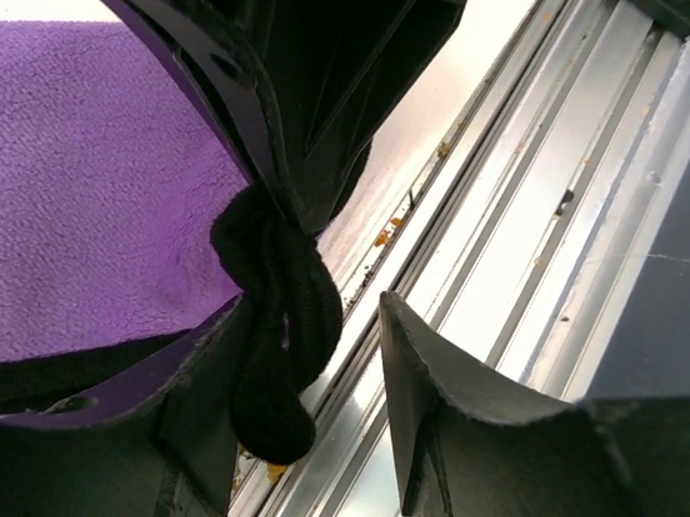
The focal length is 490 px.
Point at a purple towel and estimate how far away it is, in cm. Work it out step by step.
Location: (85, 182)
Opposite edges: (91, 24), (91, 347)
Span in the image = 347 - 24 = 323 px
Real span ≈ 11.9 cm
Distance from the camera = focal length × real span / span in the image = 490 × 11.9 / 323 = 18.1 cm
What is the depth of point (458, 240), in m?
0.21
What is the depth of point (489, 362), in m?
0.20
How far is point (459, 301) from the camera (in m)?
0.20
